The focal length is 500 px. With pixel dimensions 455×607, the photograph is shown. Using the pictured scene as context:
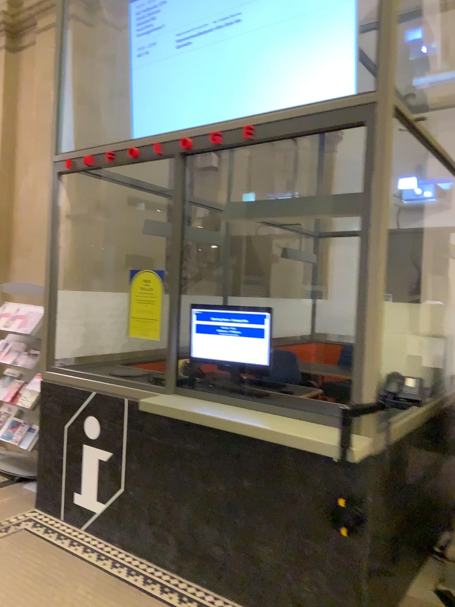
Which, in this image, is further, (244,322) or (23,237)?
(23,237)

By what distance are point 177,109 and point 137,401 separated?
2.01 metres

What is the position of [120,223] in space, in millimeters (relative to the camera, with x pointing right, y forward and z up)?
(-950, 4531, 665)

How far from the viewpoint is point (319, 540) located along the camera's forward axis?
2334mm

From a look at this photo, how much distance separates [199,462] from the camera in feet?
9.05

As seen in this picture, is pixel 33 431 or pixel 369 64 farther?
pixel 33 431

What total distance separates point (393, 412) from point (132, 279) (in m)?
1.70

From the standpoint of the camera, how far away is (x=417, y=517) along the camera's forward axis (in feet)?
9.64

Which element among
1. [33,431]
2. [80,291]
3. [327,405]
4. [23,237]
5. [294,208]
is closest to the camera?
[327,405]

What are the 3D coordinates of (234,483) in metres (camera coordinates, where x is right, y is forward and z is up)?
(0.04, 2.62, -0.97)

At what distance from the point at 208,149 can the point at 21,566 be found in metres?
2.55

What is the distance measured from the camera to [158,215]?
179 inches

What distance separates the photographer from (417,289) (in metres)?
2.80

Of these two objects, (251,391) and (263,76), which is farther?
(263,76)

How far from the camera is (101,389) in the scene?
3.18m

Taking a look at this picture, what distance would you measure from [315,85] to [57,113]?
6.17 ft

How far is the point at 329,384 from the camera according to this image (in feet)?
9.53

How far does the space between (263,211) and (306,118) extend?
2.21 ft

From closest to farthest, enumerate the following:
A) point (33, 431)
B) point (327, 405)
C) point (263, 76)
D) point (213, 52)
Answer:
point (327, 405), point (263, 76), point (213, 52), point (33, 431)

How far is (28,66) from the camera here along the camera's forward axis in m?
4.75

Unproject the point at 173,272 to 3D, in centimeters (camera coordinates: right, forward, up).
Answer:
(-31, 291, 14)

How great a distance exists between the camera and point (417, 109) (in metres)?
2.86

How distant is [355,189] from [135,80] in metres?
1.98
